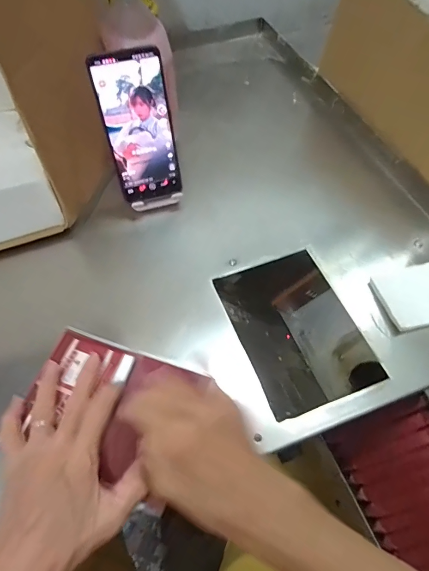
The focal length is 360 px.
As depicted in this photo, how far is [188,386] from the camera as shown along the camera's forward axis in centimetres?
29.4

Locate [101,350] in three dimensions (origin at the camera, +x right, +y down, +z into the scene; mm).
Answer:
(-113, 65, 359)

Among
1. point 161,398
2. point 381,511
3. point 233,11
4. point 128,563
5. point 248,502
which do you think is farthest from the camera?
point 233,11

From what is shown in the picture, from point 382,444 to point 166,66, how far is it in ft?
1.688

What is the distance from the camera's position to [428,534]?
13.76 inches

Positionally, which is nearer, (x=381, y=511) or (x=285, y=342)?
(x=381, y=511)

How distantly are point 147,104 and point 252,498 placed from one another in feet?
1.284

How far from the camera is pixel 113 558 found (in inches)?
17.02

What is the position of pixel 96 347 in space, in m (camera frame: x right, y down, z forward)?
(-0.119, 0.063, 0.360)

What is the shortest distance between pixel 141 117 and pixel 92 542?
15.85 inches

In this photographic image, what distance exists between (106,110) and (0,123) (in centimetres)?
17.7

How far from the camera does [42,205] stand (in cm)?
41.1

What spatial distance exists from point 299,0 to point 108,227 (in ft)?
1.975

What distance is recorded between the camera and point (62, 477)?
27.3 cm

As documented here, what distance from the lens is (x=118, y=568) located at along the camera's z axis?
0.429m

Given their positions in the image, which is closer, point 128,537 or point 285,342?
point 285,342

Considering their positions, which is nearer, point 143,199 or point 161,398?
point 161,398

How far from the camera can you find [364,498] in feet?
1.268

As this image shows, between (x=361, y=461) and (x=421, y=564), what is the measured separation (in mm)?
98

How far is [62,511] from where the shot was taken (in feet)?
0.856

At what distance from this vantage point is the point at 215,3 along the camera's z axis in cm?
66.7

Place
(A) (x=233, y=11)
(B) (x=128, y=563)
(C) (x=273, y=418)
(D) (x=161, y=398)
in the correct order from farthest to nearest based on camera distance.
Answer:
(A) (x=233, y=11) → (B) (x=128, y=563) → (C) (x=273, y=418) → (D) (x=161, y=398)

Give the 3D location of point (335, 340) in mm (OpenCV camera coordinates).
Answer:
(175, 80, 520)
